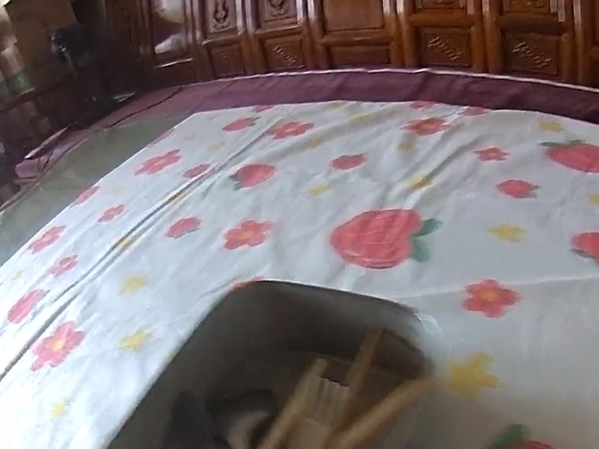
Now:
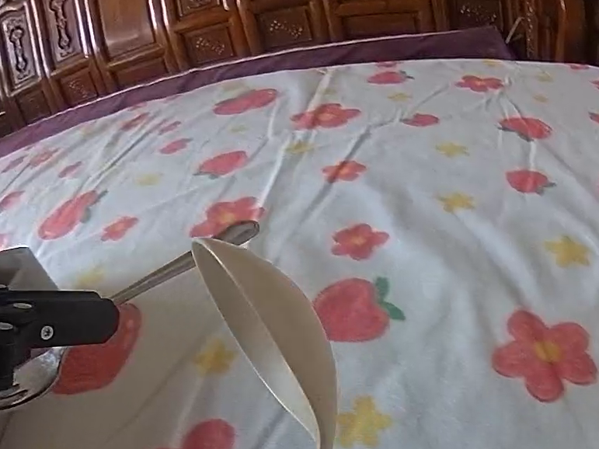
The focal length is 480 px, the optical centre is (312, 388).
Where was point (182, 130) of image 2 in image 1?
[513, 166]
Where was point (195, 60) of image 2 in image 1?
[425, 59]
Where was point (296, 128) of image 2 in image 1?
out of view
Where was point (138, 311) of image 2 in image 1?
out of view
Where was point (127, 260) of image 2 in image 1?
[531, 367]
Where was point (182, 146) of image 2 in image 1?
[528, 193]
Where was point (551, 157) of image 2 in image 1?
out of view
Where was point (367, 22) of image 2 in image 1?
out of view
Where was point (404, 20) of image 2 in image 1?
out of view
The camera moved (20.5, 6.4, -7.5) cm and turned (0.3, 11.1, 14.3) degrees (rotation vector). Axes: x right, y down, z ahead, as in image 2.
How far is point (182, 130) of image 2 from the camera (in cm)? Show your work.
In image 1: (513, 166)
Lens distortion: too large to triangulate
Depth ≈ 48.1 cm
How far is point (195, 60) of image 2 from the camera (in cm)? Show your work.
In image 1: (425, 59)
Lens distortion: too large to triangulate
Depth ≈ 107.2 cm
